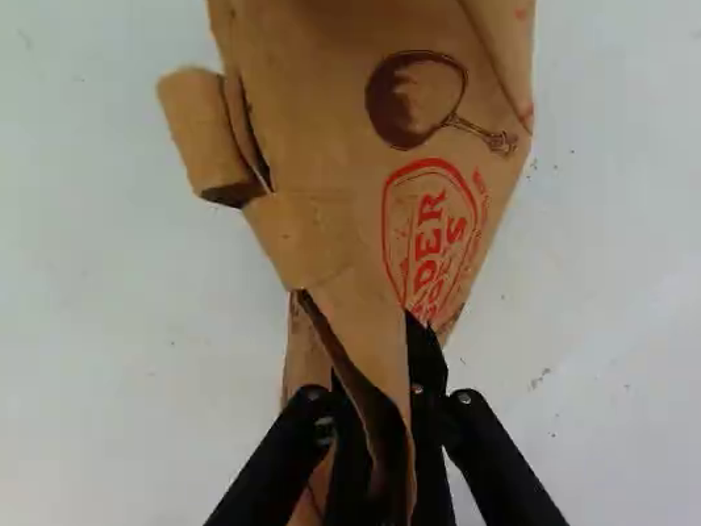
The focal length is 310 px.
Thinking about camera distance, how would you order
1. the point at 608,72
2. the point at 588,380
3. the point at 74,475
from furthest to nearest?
the point at 74,475
the point at 588,380
the point at 608,72

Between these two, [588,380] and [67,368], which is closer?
[588,380]

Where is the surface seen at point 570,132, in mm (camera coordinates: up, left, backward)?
(163, -273, -361)

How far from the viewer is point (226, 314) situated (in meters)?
0.474

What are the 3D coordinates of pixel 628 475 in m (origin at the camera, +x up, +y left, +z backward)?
(-0.341, -0.442, -0.445)

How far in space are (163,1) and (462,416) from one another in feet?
1.745

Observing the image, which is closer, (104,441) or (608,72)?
(608,72)

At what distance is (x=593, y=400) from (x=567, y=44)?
486 millimetres

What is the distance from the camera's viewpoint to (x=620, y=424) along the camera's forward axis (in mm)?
429

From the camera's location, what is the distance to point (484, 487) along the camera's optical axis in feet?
0.330

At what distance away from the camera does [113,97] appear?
0.427m

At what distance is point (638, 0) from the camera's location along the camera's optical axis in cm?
32.1

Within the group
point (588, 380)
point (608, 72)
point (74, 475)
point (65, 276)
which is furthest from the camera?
point (74, 475)

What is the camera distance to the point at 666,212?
0.362m

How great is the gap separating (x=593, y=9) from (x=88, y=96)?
626mm

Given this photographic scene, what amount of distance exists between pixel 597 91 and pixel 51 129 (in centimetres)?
69.4

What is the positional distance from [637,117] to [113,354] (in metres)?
0.792

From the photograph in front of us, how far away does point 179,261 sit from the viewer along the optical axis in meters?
0.465

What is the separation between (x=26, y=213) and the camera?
1.570 feet

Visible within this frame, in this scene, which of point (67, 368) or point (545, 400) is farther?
point (67, 368)

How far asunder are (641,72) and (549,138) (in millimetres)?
131

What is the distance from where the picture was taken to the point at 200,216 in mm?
446

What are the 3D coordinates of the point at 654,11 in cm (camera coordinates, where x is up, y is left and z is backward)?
(29.9, -35.8, -32.0)
